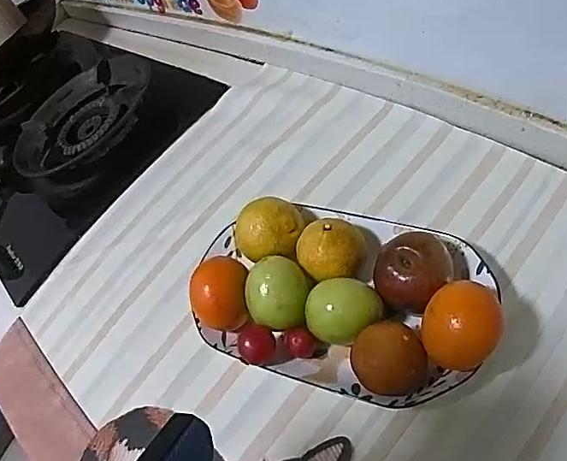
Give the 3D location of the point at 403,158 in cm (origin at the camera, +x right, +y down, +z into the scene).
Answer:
(12.3, -7.5, 53.8)

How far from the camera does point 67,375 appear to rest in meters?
0.526

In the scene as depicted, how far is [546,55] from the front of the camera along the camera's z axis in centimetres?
39.7

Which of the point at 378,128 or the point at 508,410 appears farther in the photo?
the point at 378,128

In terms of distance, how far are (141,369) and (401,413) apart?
257 mm

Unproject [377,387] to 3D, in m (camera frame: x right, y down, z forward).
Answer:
(0.064, 0.110, 0.357)

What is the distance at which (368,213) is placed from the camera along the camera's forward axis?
0.511 metres

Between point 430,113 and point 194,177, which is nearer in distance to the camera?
point 430,113

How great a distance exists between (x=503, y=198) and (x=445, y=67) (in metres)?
0.150

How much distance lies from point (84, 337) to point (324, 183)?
0.310 meters

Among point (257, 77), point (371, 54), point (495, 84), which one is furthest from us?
point (257, 77)

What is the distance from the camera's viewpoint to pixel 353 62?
1.964ft

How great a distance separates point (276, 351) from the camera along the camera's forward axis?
42.5cm

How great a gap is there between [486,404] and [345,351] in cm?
12.2

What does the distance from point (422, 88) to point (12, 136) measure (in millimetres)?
760

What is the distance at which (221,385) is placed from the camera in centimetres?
45.4

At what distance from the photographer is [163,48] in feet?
2.877

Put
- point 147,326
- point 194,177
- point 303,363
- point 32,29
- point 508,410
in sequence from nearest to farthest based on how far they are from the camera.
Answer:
1. point 508,410
2. point 303,363
3. point 147,326
4. point 194,177
5. point 32,29

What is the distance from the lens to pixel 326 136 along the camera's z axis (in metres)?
0.596

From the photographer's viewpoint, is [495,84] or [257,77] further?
[257,77]

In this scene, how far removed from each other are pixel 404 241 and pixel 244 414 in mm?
197

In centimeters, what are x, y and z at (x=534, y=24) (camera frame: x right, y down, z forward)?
(19.8, -17.8, 38.2)

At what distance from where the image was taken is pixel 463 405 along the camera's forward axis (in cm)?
36.9
